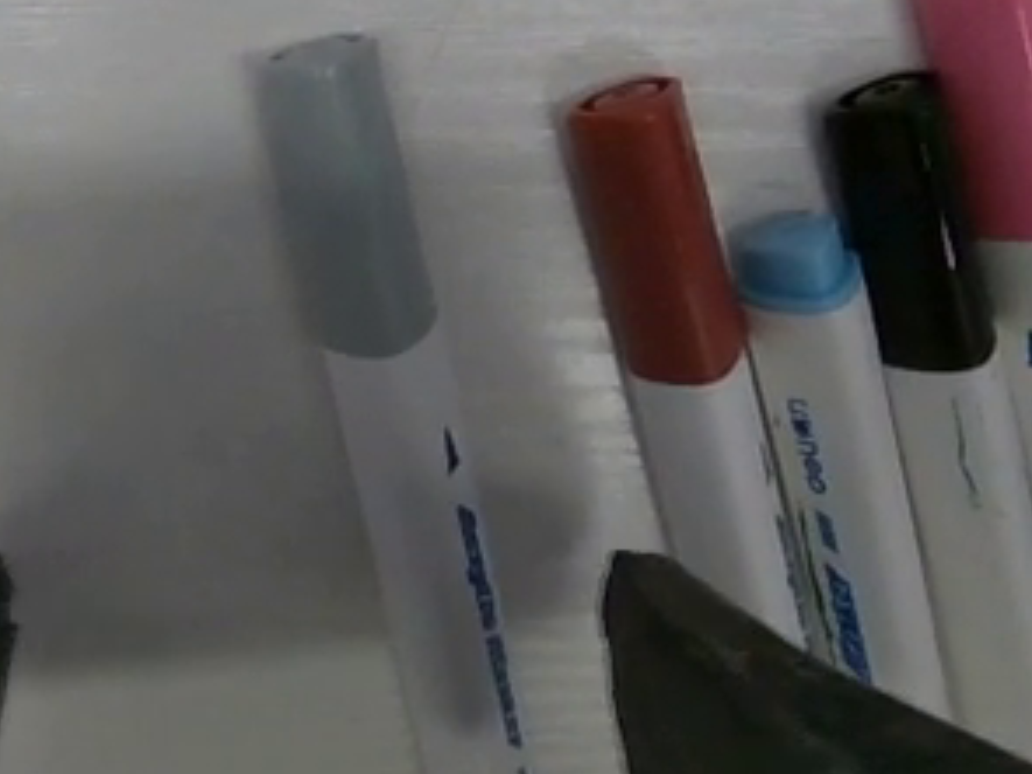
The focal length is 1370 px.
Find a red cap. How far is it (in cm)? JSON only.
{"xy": [676, 320], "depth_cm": 14.3}
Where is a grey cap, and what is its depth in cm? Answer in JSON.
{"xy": [327, 120], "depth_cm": 13.4}
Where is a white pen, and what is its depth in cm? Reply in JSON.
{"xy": [1012, 688], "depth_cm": 16.5}
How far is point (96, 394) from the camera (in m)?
0.147
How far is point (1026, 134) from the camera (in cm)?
13.7
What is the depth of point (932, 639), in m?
0.162
